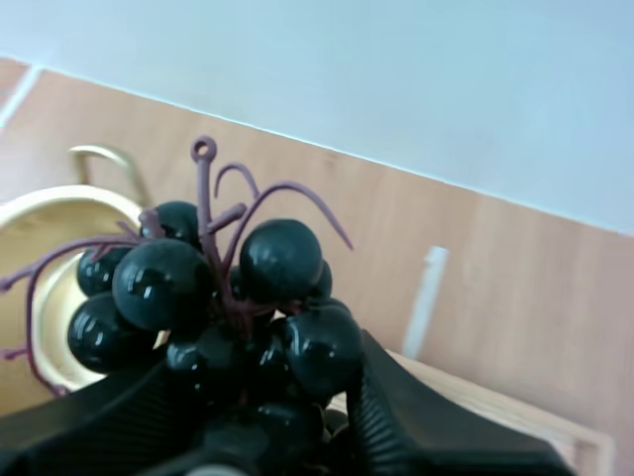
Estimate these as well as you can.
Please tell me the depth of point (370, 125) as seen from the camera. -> 29.4 cm
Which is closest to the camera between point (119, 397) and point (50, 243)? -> point (119, 397)
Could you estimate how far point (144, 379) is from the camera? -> 8.3 cm
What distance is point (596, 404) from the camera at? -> 26.4 cm
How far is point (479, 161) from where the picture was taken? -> 28.5 cm
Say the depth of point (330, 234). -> 32.3 cm
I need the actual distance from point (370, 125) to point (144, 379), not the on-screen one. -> 25.4 cm
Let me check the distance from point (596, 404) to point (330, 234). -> 22.6 cm
